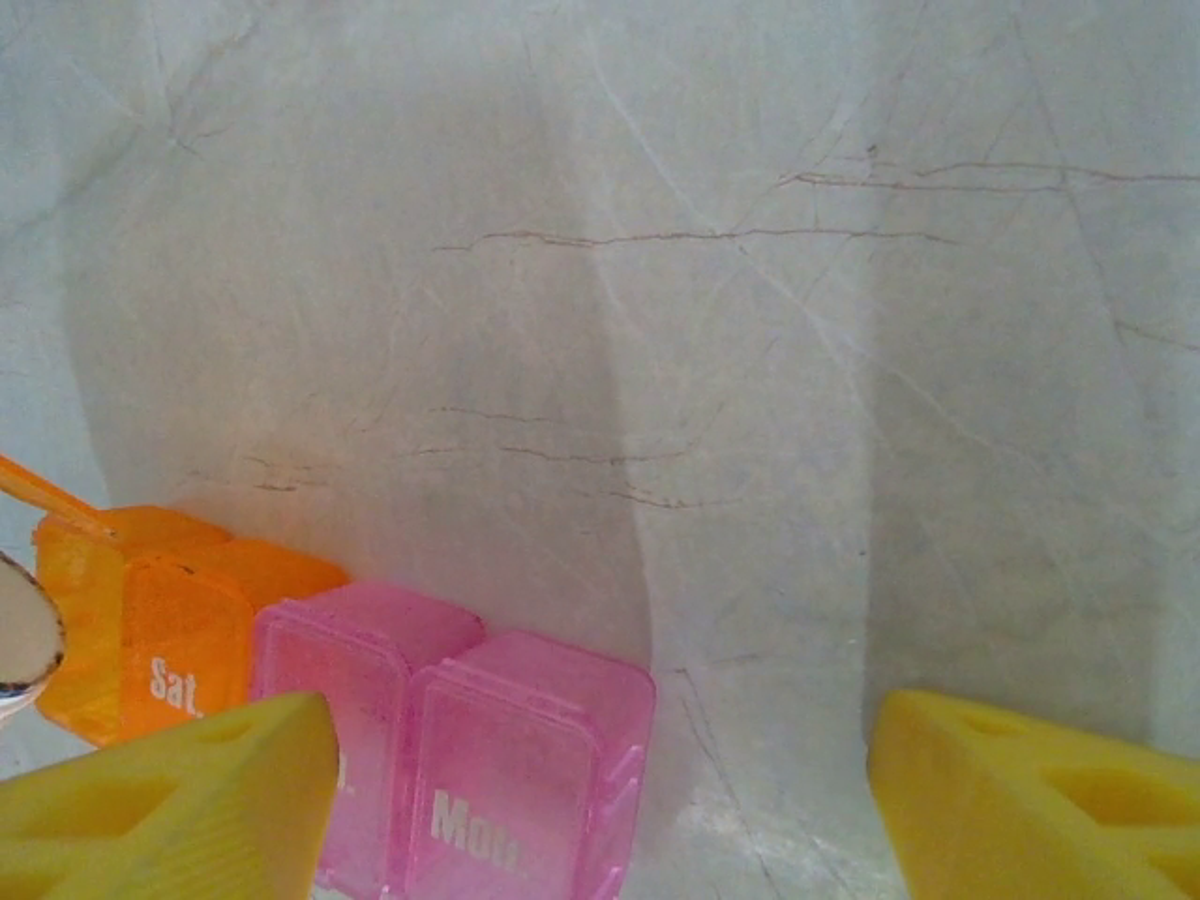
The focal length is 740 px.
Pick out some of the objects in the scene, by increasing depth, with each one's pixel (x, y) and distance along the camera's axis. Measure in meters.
- pink pill box: [525, 754]; 0.089 m
- pink pill box: [360, 645]; 0.099 m
- orange pill box: [190, 615]; 0.113 m
- orange pill box: [83, 572]; 0.123 m

